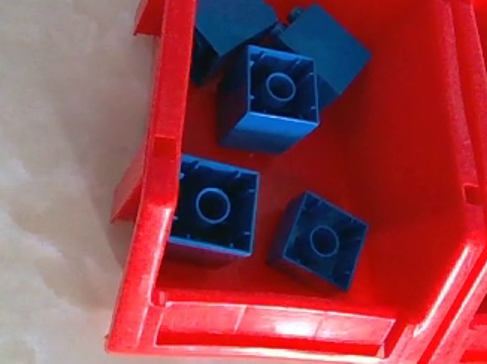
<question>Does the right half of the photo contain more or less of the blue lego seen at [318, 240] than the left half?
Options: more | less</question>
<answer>more</answer>
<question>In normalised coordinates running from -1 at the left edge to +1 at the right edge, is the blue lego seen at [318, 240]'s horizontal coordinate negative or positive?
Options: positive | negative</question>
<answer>positive</answer>
